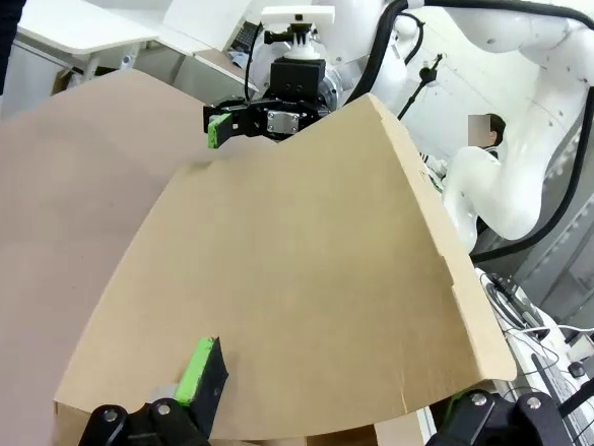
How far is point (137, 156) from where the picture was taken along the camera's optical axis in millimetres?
455

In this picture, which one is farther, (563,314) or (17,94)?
(563,314)

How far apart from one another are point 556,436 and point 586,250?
3.06 metres

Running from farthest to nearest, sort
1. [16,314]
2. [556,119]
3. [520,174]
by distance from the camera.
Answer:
[520,174] → [556,119] → [16,314]

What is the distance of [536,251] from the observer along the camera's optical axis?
2.70m

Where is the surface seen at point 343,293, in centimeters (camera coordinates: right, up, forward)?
(1.9, -2.8, 14.4)

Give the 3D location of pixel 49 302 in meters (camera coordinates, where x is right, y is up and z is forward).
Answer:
(-0.191, -0.060, 0.235)

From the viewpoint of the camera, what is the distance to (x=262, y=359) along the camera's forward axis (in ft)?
0.45

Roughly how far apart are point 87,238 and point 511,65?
373.0 cm

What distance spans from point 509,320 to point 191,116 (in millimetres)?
914

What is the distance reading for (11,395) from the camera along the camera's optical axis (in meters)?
0.16

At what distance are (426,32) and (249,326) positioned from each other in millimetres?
3309

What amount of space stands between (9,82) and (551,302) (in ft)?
12.65

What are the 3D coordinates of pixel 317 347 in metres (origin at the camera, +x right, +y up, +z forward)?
(0.008, -0.046, 0.131)

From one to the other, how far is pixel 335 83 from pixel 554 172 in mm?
3163

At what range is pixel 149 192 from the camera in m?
0.41

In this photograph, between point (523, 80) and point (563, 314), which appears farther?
point (523, 80)

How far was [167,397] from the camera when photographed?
0.10 m

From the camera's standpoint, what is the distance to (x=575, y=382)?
0.77m

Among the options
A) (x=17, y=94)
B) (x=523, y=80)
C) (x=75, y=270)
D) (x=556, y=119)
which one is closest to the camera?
(x=75, y=270)

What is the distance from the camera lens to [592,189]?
228.8 centimetres

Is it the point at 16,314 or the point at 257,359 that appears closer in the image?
the point at 257,359

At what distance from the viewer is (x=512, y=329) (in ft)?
2.66
